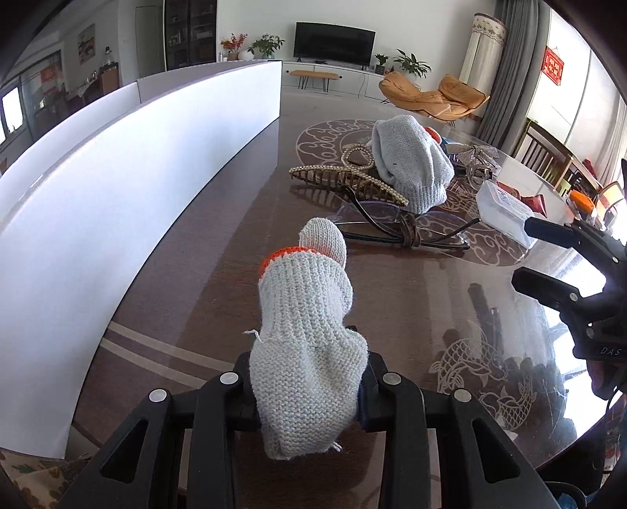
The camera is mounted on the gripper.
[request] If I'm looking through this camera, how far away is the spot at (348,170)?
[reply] about 21.0 cm
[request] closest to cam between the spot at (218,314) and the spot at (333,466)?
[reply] the spot at (333,466)
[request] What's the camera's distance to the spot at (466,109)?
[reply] about 148.3 cm
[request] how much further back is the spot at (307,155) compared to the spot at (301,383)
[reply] about 20.4 cm
